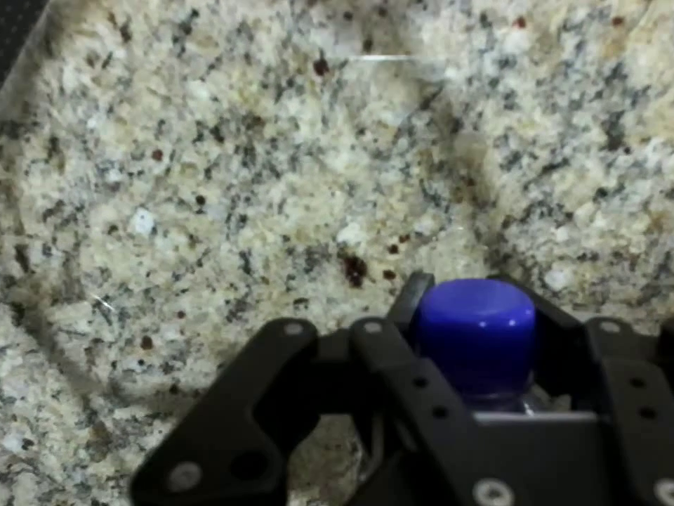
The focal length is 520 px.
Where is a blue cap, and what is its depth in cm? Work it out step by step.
Position in the image: (473, 334)
Opposite edges: (413, 338), (533, 338)
Size in the image = 533 − 413 = 120 px
Real size ≈ 2.9 cm
Depth = focal length × real size ÷ size in the image = 520 × 2.9 ÷ 120 = 12.6 cm
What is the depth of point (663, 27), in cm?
15.1
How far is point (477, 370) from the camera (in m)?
0.12
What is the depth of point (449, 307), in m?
0.13
